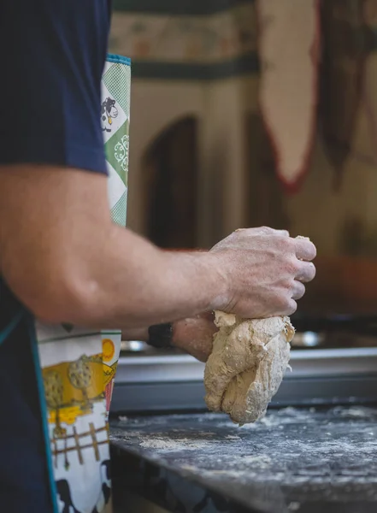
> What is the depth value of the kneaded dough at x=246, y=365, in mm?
Roughly 2050mm.
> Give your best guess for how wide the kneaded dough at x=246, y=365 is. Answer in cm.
I'd say 11.0cm.
